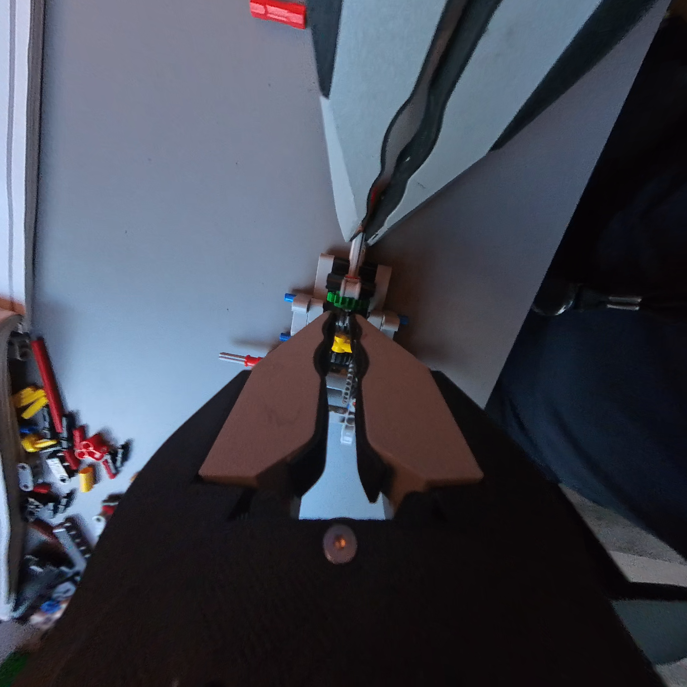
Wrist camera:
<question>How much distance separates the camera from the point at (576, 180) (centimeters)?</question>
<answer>approx. 15.4 cm</answer>
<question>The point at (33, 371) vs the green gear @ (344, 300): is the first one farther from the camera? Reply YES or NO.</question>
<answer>YES</answer>
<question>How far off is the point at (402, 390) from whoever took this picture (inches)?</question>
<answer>approx. 3.4 in</answer>
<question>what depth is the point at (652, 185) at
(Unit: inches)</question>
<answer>approx. 7.5 in</answer>
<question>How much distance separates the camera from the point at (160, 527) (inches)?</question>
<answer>approx. 2.2 in</answer>
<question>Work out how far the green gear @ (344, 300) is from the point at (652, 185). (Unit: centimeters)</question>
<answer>approx. 22.4 cm</answer>
